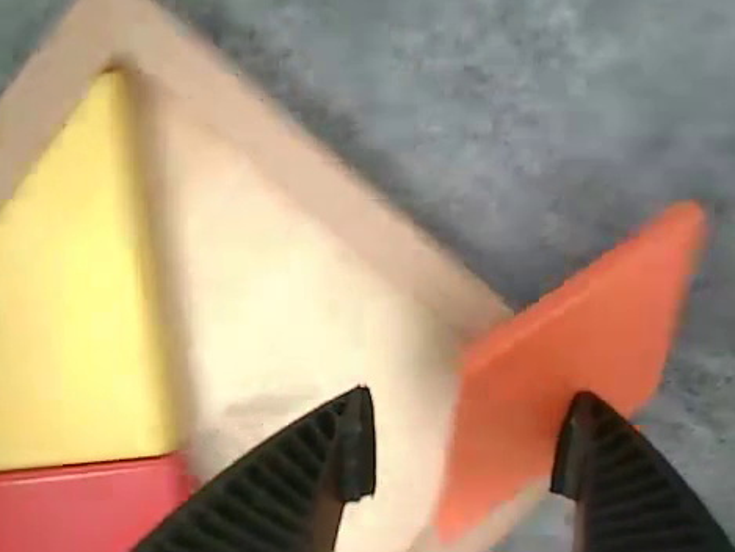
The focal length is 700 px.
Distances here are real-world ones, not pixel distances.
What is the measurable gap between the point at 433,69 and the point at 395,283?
0.04 meters

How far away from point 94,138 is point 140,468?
6.1cm

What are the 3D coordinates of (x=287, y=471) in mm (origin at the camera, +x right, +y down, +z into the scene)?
(-12, 28, 103)

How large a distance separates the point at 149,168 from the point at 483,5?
0.07 meters

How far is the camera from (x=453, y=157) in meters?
0.13

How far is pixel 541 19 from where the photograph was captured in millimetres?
123

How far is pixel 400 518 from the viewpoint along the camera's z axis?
14.4 cm

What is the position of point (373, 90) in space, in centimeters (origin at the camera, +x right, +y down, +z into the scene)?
(0.1, -3.3, 12.8)

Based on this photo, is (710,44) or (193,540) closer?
(193,540)

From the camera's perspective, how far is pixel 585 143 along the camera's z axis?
0.418 ft

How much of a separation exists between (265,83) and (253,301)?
0.04m

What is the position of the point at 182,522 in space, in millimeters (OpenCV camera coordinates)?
(-23, 31, 91)

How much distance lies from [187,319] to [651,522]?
0.285 ft

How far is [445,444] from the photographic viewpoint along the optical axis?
141mm

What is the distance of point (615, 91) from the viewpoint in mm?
125

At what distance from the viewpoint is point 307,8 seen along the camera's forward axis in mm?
126

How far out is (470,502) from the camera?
128mm

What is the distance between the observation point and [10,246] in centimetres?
12.9

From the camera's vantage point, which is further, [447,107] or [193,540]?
[447,107]

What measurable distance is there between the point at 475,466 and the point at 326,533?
0.03 metres
